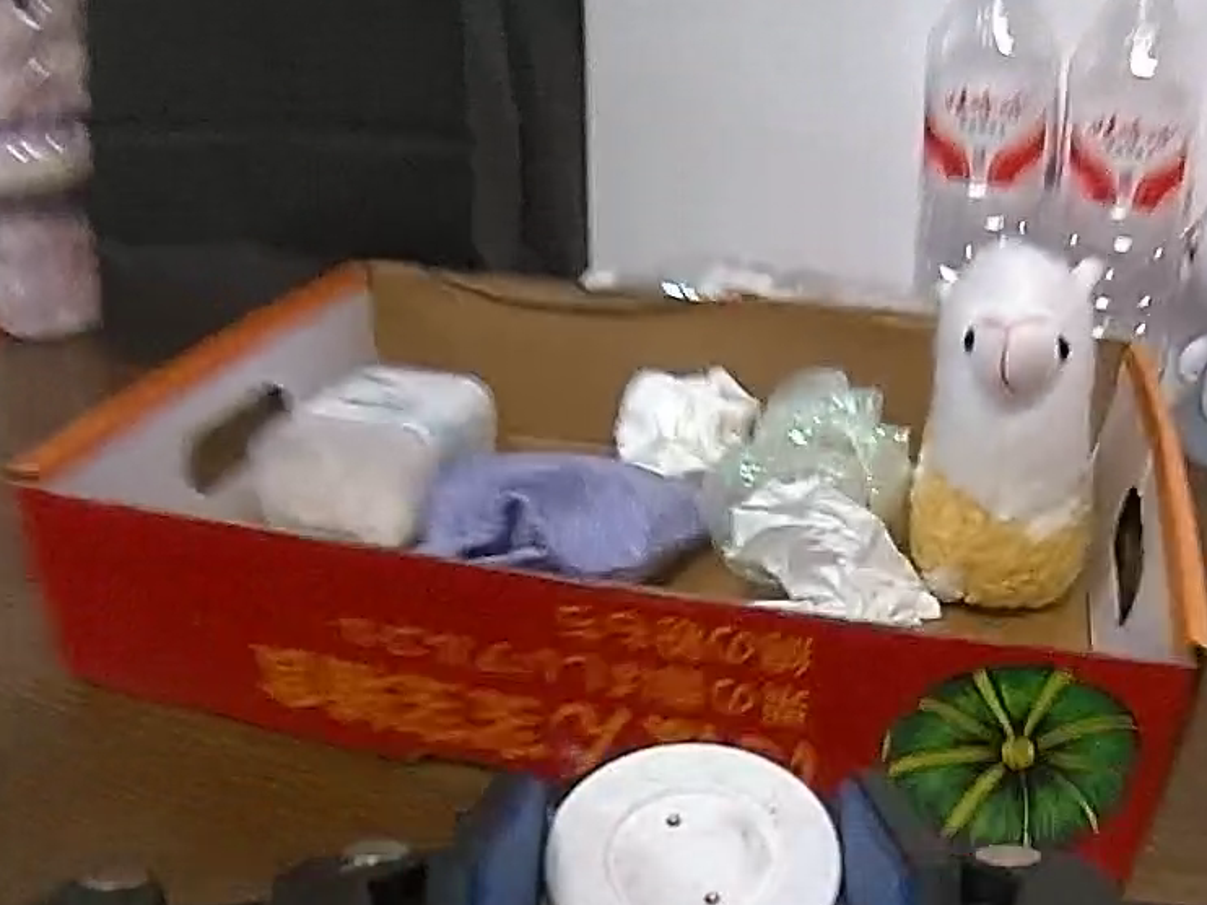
Query: If a laser pointer held at the plush alpaca @ (1001, 469) put its dot on the white round lid @ (693, 866), in which direction across the image was it shining, right or left? Return JSON.
Result: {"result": "left"}
Query: To nest the plush alpaca @ (1001, 469) onto the white round lid @ (693, 866), which horizontal direction must the plush alpaca @ (1001, 469) move as the camera sees it: left or right? Return JSON.
Result: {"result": "left"}
Query: Suppose someone stood far beyond both objects, looking straight back toward the camera. Which would be farther from them, the white round lid @ (693, 866) or the plush alpaca @ (1001, 469)? Return JSON.
Result: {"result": "the white round lid"}
